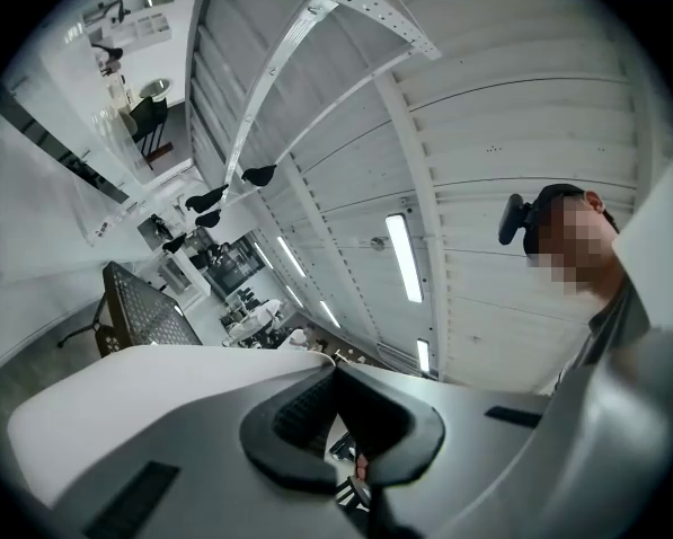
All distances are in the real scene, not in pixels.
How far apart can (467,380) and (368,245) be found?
3079 millimetres

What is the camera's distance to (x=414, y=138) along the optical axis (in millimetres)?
1127

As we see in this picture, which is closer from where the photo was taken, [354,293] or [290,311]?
[354,293]

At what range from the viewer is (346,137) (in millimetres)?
1532

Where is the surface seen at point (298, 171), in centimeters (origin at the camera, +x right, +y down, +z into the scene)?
(-52.1, -135.8, 214.8)

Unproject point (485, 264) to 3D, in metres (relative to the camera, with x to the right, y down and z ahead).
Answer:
(1.438, -0.061, 1.353)

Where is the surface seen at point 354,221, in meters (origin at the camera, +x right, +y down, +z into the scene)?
(0.240, -0.636, 2.207)

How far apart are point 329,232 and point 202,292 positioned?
1.881 m

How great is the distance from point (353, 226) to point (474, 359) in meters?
2.719

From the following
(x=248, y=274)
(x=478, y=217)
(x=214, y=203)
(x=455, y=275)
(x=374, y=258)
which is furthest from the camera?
(x=248, y=274)

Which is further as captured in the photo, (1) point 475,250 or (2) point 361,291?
(2) point 361,291

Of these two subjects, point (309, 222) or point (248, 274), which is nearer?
point (309, 222)

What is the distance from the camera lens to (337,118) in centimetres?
144.3

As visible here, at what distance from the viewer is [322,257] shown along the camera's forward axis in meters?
2.883

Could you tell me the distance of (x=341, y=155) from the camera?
5.616 ft

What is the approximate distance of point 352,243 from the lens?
8.056 ft

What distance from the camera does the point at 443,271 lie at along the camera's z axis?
1.674 metres

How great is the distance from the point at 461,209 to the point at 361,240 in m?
1.309

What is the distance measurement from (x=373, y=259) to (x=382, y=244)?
0.337 meters

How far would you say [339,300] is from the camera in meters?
3.406

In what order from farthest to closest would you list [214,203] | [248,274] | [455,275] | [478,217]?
1. [248,274]
2. [455,275]
3. [478,217]
4. [214,203]

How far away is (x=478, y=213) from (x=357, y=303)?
2.429 m

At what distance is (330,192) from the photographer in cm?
212.0
